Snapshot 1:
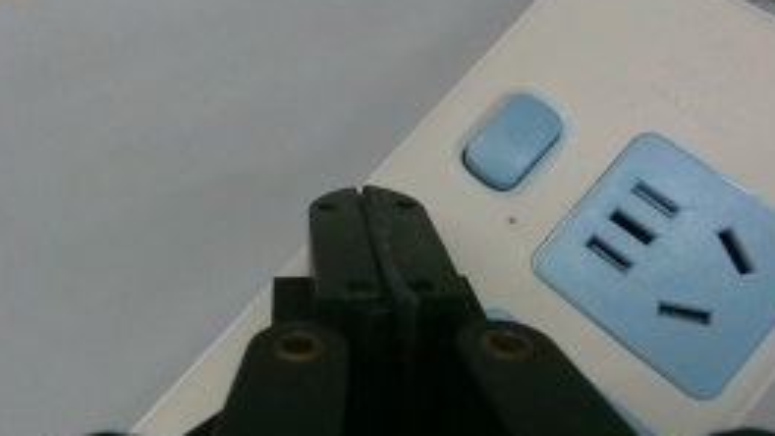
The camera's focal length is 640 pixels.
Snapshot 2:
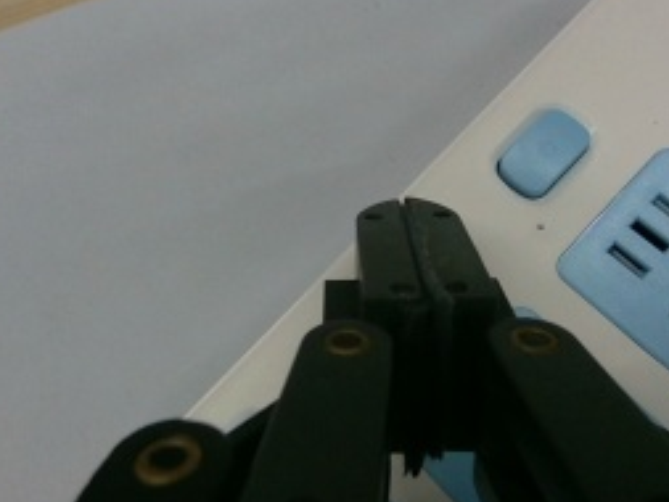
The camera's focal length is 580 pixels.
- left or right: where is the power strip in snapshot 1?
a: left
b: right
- b
